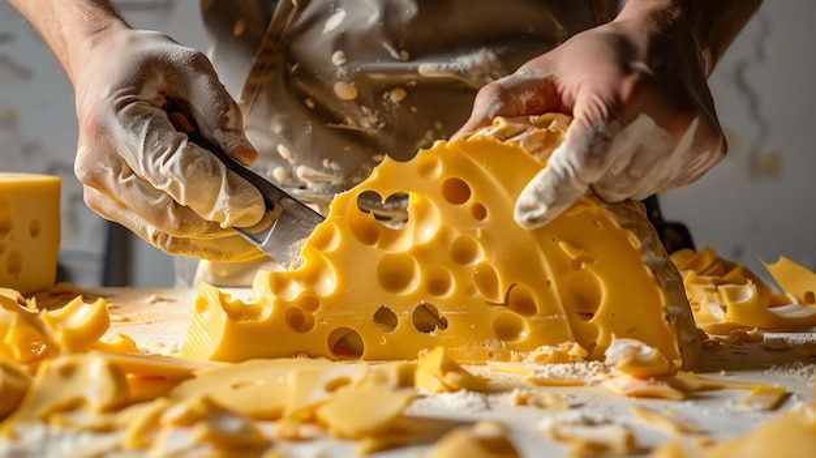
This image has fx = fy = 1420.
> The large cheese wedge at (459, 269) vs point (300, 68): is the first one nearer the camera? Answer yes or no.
yes
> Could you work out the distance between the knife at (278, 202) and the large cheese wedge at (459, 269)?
11.6 cm
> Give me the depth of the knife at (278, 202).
76.0 cm
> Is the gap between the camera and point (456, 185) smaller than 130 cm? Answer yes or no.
yes
